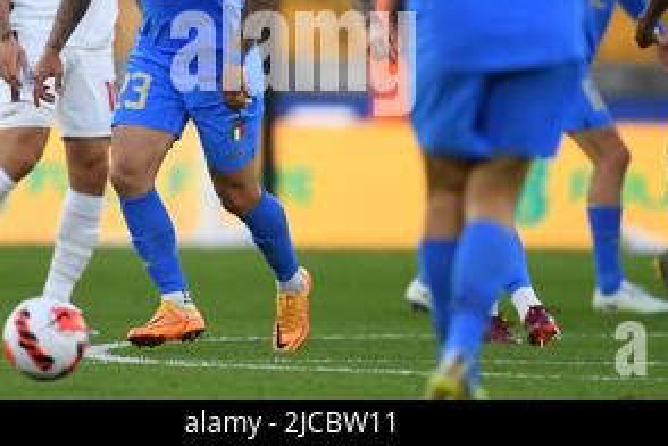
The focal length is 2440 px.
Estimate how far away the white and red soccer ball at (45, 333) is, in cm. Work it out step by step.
Opposite edges: (1, 336), (89, 336)
True span: about 27.7 cm
Span in the image = 89 - 1 = 88 px
Depth = focal length * true span / span in the image = 2440 * 27.7 / 88 = 768.0 cm
